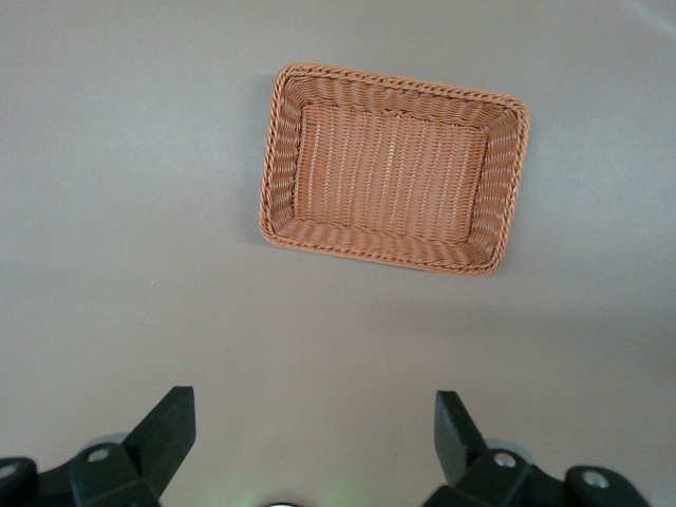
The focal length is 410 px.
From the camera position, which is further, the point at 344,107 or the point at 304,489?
the point at 304,489

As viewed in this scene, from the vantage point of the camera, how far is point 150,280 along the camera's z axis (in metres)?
0.641

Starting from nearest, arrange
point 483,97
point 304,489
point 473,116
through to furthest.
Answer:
point 483,97 < point 473,116 < point 304,489

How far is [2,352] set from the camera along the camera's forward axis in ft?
2.167

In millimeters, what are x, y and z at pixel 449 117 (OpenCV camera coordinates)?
(154, -200, 582)

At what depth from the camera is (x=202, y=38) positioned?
587 millimetres

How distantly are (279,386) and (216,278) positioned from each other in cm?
20.2

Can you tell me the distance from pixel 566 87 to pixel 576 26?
3.22 inches

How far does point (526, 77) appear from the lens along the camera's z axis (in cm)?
59.0

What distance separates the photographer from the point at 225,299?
0.645 metres

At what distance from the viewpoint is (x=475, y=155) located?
60.2 centimetres

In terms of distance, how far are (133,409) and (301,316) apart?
32.4 centimetres

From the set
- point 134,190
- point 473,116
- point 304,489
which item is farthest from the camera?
point 304,489

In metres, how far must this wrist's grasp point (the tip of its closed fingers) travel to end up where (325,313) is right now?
0.483

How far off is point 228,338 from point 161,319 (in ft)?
0.367

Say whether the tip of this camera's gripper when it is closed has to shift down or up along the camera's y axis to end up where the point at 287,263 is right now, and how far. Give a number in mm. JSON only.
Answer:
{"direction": "up", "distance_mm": 54}

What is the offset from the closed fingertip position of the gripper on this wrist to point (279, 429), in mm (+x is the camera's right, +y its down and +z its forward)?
(-92, 221, 511)

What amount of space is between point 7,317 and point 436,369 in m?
0.694

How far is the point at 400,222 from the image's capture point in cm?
62.0

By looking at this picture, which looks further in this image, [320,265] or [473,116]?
[320,265]

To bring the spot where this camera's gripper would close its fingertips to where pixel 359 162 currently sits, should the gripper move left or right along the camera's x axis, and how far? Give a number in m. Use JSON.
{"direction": "right", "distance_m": 0.037}

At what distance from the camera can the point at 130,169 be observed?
2.021 feet

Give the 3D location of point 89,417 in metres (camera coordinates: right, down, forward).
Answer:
(-0.420, 0.266, 0.676)

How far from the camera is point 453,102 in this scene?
1.803 feet

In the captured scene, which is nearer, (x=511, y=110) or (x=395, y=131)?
(x=511, y=110)

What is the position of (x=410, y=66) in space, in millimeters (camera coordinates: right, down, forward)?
(100, -278, 590)

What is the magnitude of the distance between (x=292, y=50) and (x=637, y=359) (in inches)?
28.32
